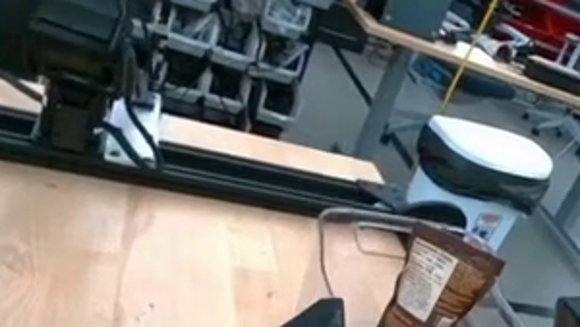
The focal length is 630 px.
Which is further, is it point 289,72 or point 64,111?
point 289,72

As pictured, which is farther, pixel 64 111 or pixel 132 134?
pixel 132 134

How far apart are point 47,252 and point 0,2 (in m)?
0.201

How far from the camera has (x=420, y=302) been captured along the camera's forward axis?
0.499 m

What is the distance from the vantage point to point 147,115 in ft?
2.418

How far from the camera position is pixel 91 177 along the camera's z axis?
638 millimetres

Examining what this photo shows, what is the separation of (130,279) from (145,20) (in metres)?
1.752

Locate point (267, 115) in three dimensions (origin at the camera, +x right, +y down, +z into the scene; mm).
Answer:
(-72, -175, 2370)

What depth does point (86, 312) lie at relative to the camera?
47.5 cm

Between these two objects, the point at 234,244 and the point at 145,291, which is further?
the point at 234,244

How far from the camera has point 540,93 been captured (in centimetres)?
235.6

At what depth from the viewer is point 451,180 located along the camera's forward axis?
188.9 cm

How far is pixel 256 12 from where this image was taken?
220.3 centimetres

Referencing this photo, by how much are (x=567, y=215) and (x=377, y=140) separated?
112.6 centimetres

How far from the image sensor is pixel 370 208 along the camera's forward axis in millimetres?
716

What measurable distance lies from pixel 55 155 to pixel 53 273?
0.157 metres

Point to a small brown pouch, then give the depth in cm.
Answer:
(432,298), 49.1 cm

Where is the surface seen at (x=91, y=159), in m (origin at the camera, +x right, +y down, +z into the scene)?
(-0.185, -0.002, 0.632)
